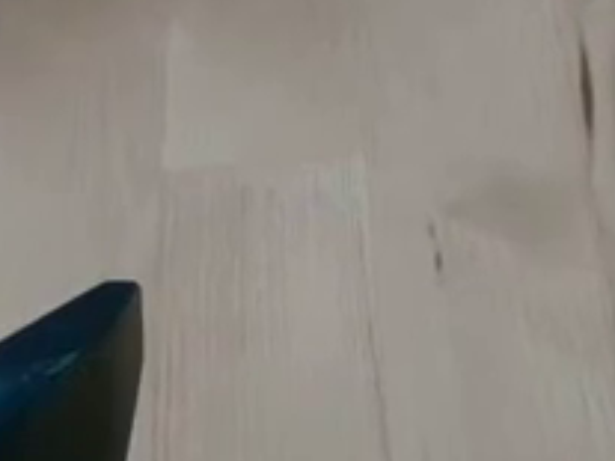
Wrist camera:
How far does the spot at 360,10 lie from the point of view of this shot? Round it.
0.23 m

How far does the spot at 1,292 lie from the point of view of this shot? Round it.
0.21 m

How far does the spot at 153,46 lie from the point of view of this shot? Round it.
0.23 m

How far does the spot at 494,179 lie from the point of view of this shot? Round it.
0.21 m

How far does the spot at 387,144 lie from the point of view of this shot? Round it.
0.22 m

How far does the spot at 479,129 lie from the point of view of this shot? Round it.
0.21 m

